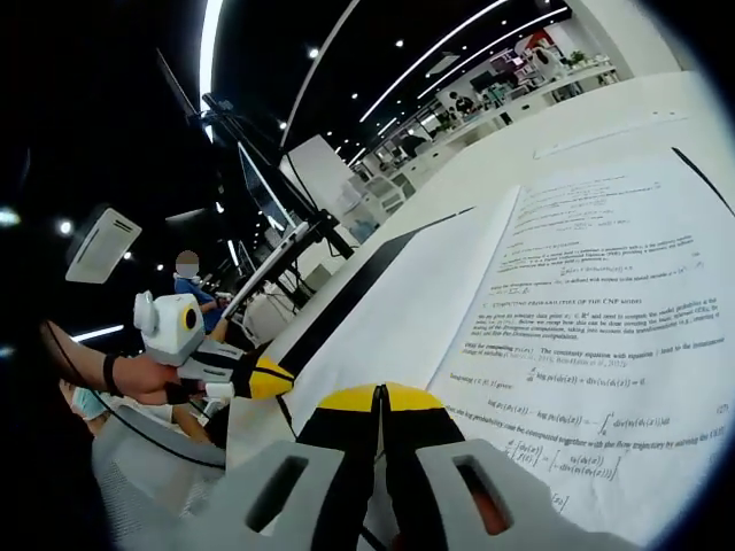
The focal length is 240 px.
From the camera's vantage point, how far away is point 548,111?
46.5 centimetres

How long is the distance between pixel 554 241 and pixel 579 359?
9.0cm

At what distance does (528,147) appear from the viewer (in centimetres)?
33.3

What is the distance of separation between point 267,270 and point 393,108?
5.71 m

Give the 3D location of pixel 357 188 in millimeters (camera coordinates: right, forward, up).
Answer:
(-306, 3672, 1466)

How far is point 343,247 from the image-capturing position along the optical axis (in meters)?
0.67

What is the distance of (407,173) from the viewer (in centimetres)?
273.1

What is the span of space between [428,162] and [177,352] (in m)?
2.71

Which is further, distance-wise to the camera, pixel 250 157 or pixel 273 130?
pixel 273 130

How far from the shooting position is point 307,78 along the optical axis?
94.09 inches

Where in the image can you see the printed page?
(596,333)

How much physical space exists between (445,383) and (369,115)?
19.471ft

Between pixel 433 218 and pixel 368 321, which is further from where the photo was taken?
pixel 433 218

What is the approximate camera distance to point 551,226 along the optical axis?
0.14m

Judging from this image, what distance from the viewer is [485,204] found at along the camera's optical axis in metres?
0.26

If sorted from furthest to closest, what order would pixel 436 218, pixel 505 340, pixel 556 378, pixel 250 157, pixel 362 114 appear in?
pixel 362 114 > pixel 250 157 > pixel 436 218 > pixel 505 340 > pixel 556 378

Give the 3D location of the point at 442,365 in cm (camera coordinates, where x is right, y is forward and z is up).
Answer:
(3.6, 12.3, -4.6)

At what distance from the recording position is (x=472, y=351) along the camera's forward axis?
115 mm
